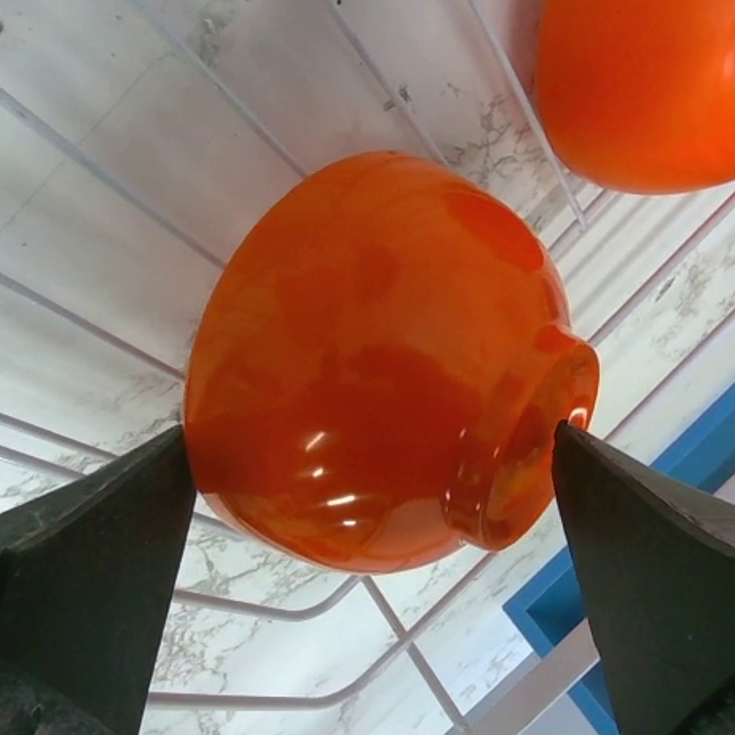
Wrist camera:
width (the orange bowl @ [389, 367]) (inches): 3
